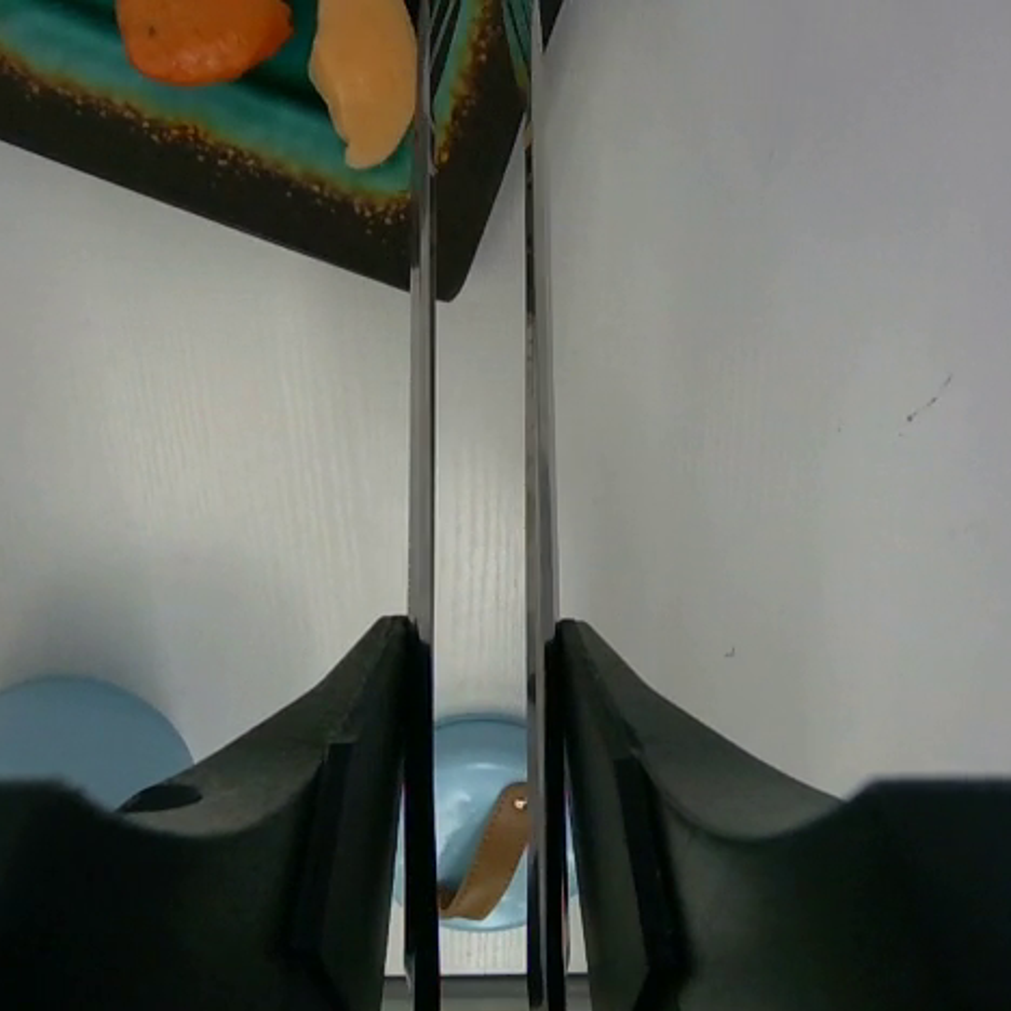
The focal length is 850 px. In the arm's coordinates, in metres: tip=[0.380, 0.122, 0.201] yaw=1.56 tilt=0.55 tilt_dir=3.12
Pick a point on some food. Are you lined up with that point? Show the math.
Food: at (178, 42)
Where the gripper would land: (485, 423)
Gap right in the image ≈ -0.091 m
Gap up in the image ≈ 0.125 m
Image right, in the arm's axes = (cos(yaw), sin(yaw)) = (cos(1.56), sin(1.56)) = (0.011, 1.000)
Image up, in the arm's axes = (-sin(yaw), cos(yaw)) = (-1.000, 0.011)
Move = gap right · image right + gap up · image up = -0.091 · (0.011, 1.000) + 0.125 · (-1.000, 0.011) = (-0.126, -0.090) m
Goal = tip + move = (0.380, 0.122) + (-0.126, -0.090) = (0.254, 0.032) m
Length of the move = √((-0.126)² + (-0.090)²) = 0.155 m
Lined up (within 0.02 m)? 0.155 ≥ 0.02, so no
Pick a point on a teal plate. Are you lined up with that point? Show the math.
Teal plate: at (35, 74)
Where the gripper would land: (485, 423)
Gap right in the image ≈ -0.144 m
Gap up in the image ≈ 0.119 m
Image right, in the arm's axes = (cos(yaw), sin(yaw)) = (cos(1.56), sin(1.56)) = (0.011, 1.000)
Image up, in the arm's axes = (-sin(yaw), cos(yaw)) = (-1.000, 0.011)
Move = gap right · image right + gap up · image up = -0.144 · (0.011, 1.000) + 0.119 · (-1.000, 0.011) = (-0.121, -0.143) m
Goal = tip + move = (0.380, 0.122) + (-0.121, -0.143) = (0.259, -0.021) m
Length of the move = √((-0.121)² + (-0.143)²) = 0.187 m
Lined up (within 0.02 m)? 0.187 ≥ 0.02, so no
